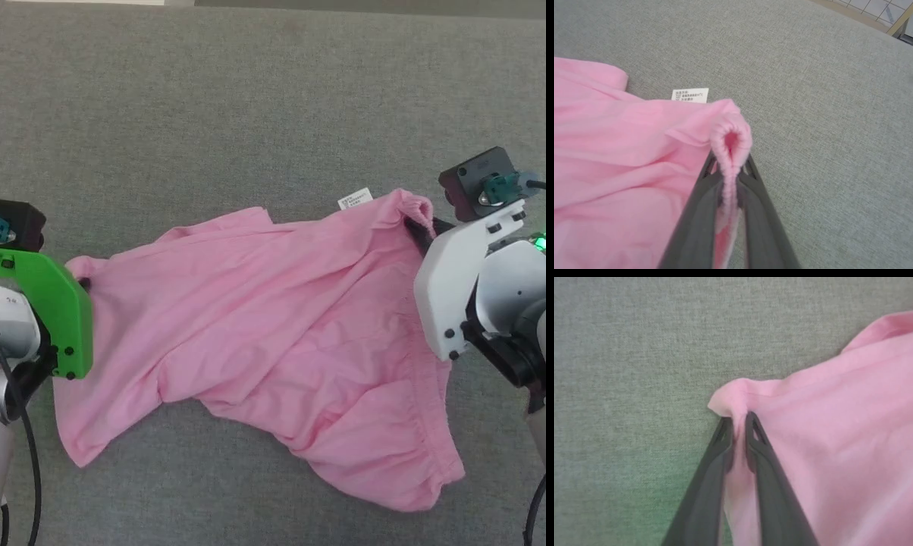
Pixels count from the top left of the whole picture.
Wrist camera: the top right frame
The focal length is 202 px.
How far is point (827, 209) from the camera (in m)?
0.15
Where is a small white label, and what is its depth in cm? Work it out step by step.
Pixel: (690, 95)
Opposite edges: (672, 95), (707, 95)
Size in the image = 707 - 672 = 35 px
Physical size: about 3.3 cm
Depth = focal length * physical size / size in the image = 202 * 3.3 / 35 = 19.0 cm
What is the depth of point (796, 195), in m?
0.15
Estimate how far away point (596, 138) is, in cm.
16.1
